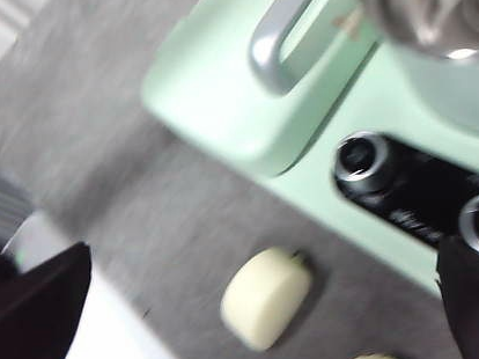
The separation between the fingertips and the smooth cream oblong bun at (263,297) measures 22.8 centimetres.
